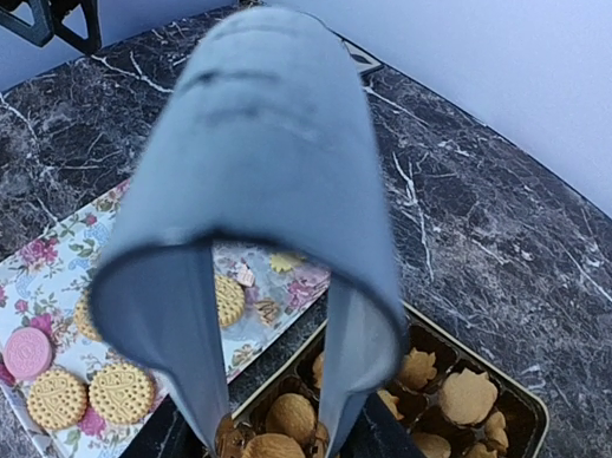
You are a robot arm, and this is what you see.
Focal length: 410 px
**Question:** Would it be wrong to say the part of the flower-patterned tray at pixel 33,290 is in the left half of the picture?
**Answer:** no

**Question:** If the camera were rotated 180 degrees about its viewing axis, would the golden cookie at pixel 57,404 appear to the left of the gripper?
**Answer:** no

